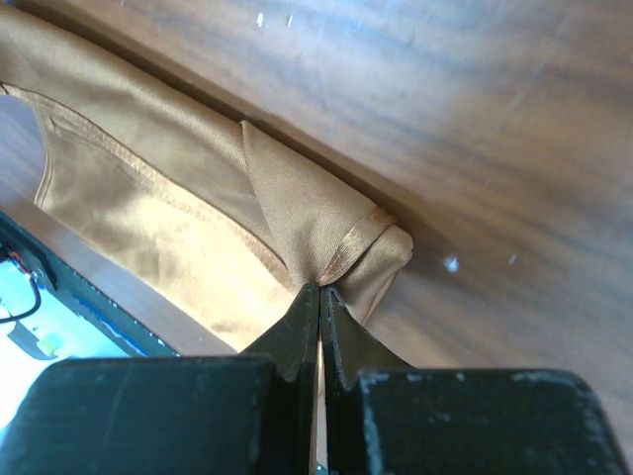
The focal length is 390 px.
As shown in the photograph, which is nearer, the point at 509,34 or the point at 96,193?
the point at 509,34

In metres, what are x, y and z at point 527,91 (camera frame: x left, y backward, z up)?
(-0.051, -0.096, 0.038)

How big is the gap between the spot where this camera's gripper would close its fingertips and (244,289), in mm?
79

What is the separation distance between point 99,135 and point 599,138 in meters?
0.219

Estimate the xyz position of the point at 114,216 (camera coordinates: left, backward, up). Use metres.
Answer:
(0.138, -0.254, 0.018)

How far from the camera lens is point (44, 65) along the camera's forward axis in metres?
0.190

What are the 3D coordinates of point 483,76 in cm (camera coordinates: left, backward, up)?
(-4.1, -10.0, 4.3)

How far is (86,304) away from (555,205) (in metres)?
0.511

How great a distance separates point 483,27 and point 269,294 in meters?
0.152

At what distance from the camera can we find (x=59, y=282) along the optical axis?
482 mm

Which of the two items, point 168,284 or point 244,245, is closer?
point 244,245

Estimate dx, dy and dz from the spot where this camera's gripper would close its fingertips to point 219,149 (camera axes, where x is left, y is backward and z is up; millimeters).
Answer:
(42, -12, 57)

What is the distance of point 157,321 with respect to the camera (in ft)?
1.199

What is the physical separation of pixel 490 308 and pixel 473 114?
0.072 metres

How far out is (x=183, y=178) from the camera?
0.188 meters

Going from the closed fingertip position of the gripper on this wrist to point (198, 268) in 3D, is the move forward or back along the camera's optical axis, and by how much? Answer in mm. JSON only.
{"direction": "forward", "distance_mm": 83}

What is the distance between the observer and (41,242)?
0.439 meters

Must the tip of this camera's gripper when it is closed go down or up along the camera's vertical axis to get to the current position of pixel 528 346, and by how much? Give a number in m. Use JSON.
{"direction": "down", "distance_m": 0.020}

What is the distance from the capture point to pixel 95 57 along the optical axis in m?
0.172

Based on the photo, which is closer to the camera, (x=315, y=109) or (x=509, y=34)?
(x=509, y=34)

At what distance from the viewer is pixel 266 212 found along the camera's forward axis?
0.506ft

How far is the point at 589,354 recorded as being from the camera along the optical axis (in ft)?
0.425

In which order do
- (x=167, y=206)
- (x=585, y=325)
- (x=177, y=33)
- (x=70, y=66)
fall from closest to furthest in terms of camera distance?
1. (x=585, y=325)
2. (x=177, y=33)
3. (x=70, y=66)
4. (x=167, y=206)

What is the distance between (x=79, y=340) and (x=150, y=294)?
1.353ft

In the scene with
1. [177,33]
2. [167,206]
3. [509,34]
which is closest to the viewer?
[509,34]

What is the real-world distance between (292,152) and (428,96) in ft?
0.183

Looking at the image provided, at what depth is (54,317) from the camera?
63.7cm
